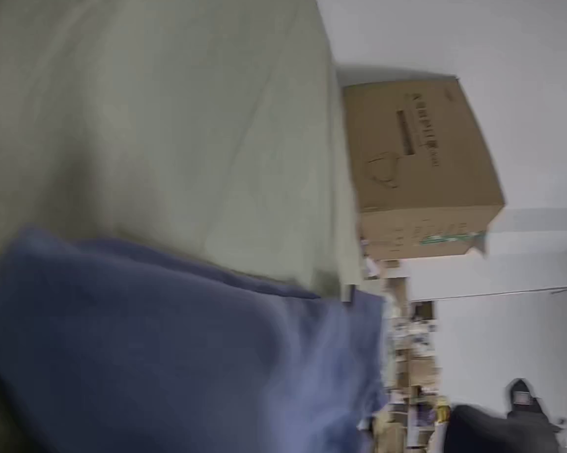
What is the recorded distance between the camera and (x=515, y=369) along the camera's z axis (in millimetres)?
2325

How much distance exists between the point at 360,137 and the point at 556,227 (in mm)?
2446

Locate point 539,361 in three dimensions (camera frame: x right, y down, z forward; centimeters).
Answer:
(328.3, 156.5, 223.4)

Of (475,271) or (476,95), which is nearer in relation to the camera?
(476,95)

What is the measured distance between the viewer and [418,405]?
91.37 inches

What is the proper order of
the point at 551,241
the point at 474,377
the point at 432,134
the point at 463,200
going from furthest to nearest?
the point at 474,377 > the point at 551,241 > the point at 432,134 > the point at 463,200

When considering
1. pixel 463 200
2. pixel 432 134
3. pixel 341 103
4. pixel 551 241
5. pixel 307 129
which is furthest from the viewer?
pixel 551 241

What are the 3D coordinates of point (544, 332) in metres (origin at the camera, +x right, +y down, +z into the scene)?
(3.386, 1.190, 2.344)

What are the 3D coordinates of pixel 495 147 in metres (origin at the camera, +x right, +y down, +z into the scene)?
(1.171, -0.524, 1.269)

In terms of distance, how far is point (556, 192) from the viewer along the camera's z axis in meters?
1.505

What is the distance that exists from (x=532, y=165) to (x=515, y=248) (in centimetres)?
147.1

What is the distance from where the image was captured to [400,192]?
2.676 ft

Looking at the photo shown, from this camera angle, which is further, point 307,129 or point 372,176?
point 372,176

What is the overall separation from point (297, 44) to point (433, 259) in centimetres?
313.5

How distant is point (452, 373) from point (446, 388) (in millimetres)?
209

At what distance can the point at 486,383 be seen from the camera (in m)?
2.393

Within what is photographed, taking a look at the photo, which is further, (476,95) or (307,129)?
(476,95)

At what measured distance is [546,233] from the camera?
1.880m

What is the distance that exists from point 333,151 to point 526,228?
2.500 m

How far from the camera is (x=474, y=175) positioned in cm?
75.5

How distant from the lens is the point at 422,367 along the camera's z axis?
89.11 inches

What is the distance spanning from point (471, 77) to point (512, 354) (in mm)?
3358

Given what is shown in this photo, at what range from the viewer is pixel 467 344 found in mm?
2645
